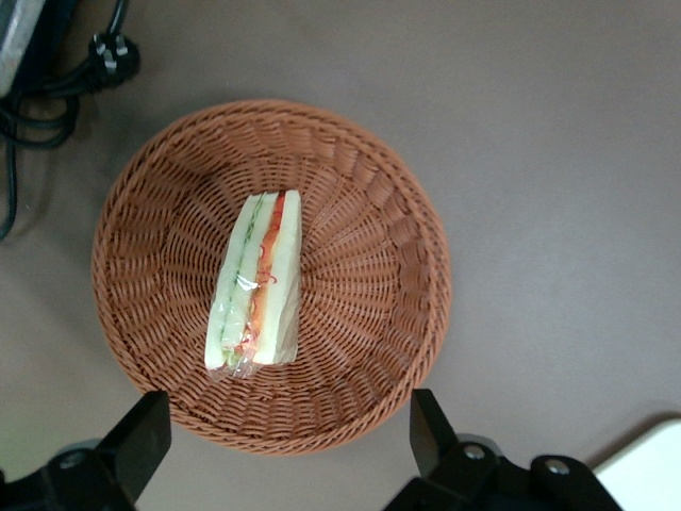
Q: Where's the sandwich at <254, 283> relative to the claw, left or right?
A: Left
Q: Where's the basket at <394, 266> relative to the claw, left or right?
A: Right
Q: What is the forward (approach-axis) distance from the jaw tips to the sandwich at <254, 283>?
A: 13.4 cm
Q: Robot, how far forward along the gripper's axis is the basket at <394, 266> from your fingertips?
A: 21.1 cm
